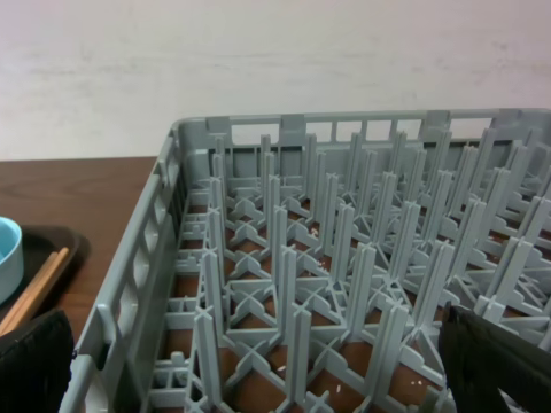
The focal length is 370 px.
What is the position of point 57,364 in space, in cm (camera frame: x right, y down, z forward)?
(-5.3, 3.9, 8.7)

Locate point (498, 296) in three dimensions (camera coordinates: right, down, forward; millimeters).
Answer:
(178, 72, 311)

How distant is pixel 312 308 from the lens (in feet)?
1.02

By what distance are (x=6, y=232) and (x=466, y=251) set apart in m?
0.43

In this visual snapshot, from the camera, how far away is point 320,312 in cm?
30.6

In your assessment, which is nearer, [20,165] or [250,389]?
[250,389]

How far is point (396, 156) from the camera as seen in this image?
456 mm

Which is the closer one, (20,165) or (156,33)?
(156,33)

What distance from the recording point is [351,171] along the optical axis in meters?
0.47

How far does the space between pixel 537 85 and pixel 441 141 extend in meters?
0.25

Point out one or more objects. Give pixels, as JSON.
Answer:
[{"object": "rack", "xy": [344, 286]}]

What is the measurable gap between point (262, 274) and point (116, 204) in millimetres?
244

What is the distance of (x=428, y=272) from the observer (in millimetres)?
280

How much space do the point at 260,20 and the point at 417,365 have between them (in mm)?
454

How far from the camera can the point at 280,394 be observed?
0.25 m

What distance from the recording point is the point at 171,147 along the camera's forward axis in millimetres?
391

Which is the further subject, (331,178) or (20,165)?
(20,165)

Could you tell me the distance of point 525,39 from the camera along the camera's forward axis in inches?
21.47
